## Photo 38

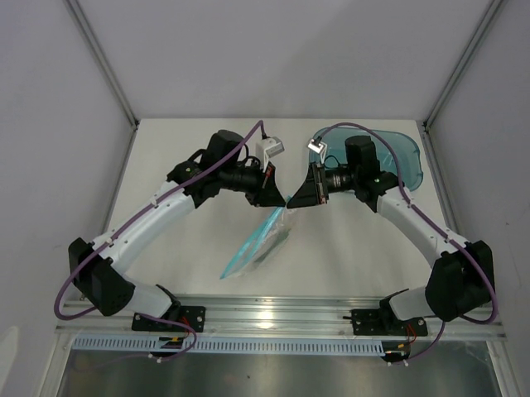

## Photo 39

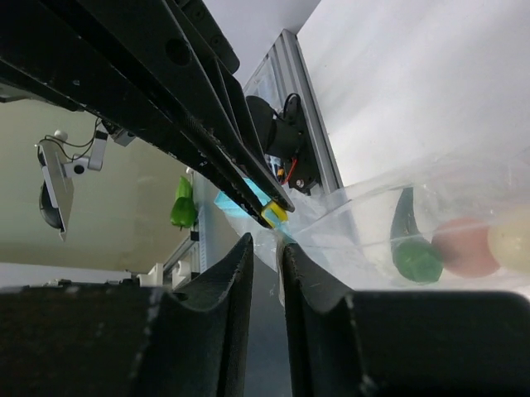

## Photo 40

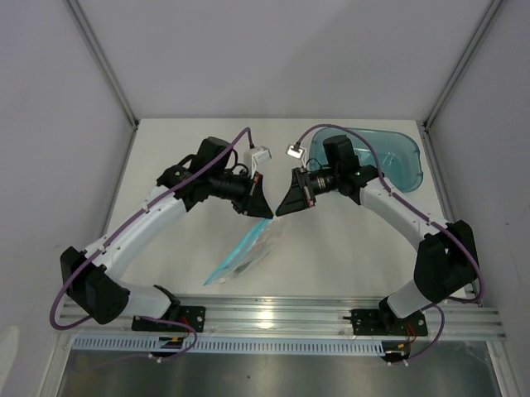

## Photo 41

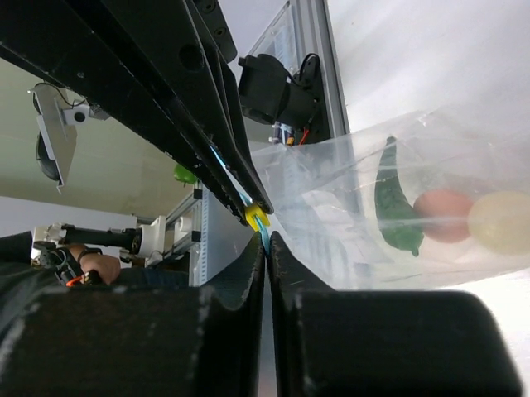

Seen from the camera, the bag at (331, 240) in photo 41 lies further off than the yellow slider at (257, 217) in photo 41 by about 26.4 centimetres.
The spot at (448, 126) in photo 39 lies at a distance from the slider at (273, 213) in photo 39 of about 29.2 centimetres.
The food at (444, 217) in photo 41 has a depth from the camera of 32.1 centimetres.
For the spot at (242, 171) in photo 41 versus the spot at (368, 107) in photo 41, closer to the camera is the spot at (242, 171) in photo 41.
